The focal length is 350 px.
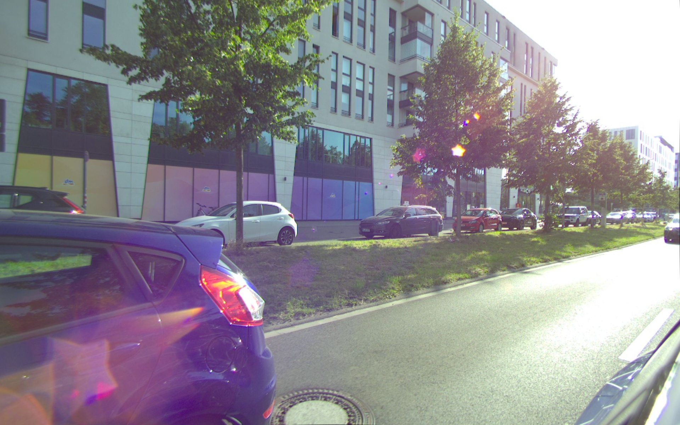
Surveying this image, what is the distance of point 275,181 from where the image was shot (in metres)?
24.3

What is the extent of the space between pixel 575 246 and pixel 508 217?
10694mm

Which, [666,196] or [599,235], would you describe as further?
[666,196]

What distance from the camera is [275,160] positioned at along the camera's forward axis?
2414 cm

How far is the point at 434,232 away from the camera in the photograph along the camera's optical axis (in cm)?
1707

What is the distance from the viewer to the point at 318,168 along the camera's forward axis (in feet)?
87.7

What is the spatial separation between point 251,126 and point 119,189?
13.9m

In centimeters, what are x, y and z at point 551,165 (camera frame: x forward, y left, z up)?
(1944, -1195, 227)

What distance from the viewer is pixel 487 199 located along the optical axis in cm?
4338

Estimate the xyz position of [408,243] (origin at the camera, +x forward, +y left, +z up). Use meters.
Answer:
(12.23, -2.55, -1.17)

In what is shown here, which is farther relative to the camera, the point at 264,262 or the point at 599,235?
the point at 599,235

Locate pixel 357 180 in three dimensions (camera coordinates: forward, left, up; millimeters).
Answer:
(29359, -1868, 2268)

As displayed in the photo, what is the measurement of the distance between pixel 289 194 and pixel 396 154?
11046 mm

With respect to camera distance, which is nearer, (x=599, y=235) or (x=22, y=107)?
(x=22, y=107)

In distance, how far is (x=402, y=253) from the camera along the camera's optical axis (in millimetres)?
10440

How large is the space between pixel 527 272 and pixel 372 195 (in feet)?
73.0

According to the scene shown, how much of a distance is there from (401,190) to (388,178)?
2.00 metres

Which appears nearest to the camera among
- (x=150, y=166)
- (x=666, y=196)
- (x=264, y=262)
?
(x=264, y=262)

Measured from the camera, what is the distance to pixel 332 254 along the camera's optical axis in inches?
376

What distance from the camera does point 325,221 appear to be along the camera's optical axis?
2531 cm

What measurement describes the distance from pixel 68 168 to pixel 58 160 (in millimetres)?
503

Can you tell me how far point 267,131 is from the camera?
1009cm

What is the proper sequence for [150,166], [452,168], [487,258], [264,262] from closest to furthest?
[264,262] → [487,258] → [452,168] → [150,166]
